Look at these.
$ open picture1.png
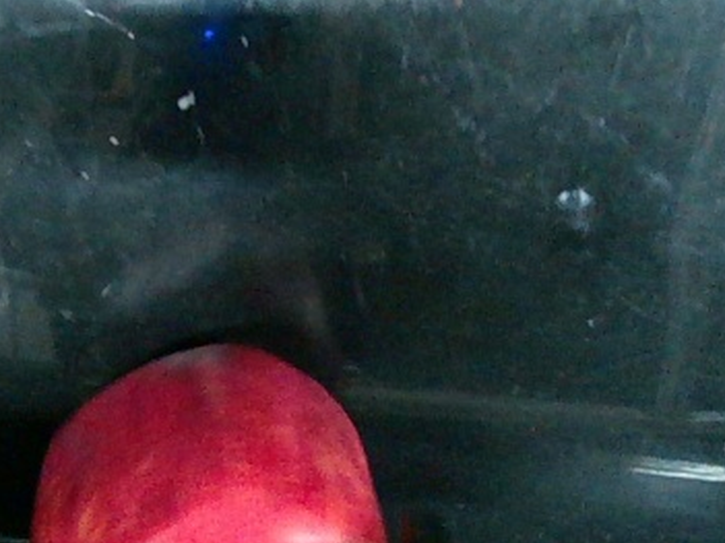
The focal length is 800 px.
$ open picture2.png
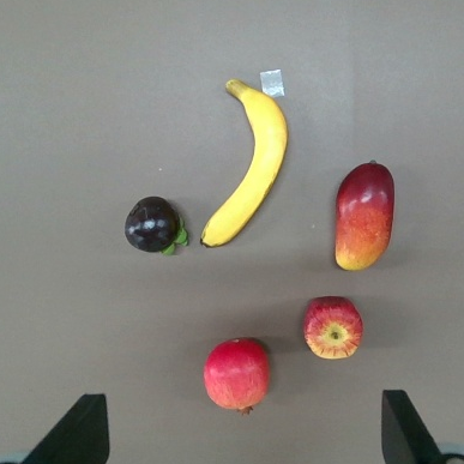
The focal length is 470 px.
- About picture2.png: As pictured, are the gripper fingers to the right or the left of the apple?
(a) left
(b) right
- (a) left
